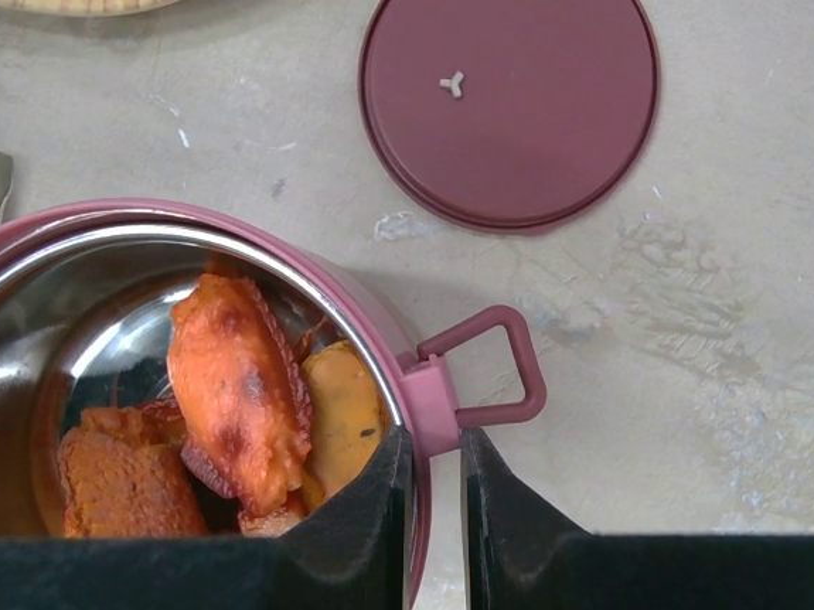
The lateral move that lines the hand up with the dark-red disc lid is 0.037 m right.
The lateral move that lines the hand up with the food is 0.054 m left.
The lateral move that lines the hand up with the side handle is 0.028 m right.
